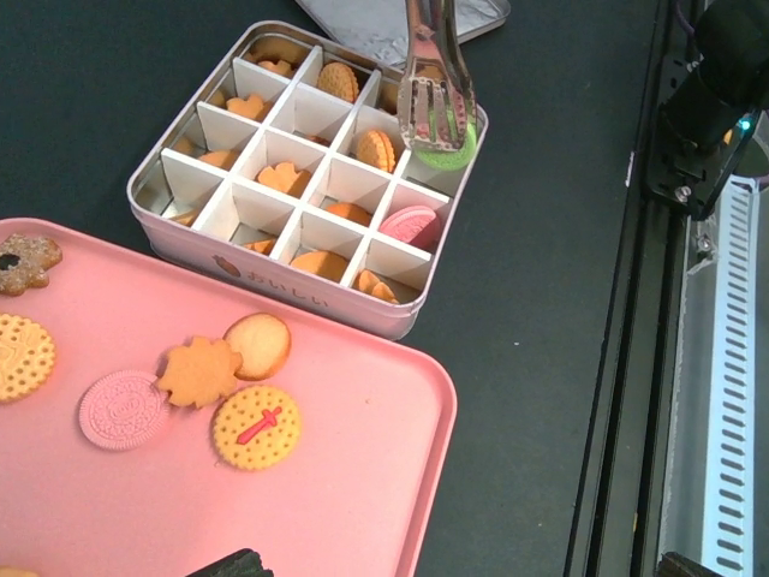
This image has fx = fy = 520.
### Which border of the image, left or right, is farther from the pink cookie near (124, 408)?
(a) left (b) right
(b) right

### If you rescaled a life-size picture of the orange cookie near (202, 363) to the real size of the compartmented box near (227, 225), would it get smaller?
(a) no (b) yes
(a) no

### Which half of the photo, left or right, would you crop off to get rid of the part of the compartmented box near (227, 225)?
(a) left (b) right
(a) left

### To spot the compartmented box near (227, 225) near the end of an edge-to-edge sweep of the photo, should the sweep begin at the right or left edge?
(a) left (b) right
(b) right

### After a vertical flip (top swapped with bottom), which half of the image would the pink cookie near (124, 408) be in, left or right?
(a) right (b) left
(b) left

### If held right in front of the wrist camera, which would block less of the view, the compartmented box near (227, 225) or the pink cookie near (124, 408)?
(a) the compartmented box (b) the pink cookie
(b) the pink cookie

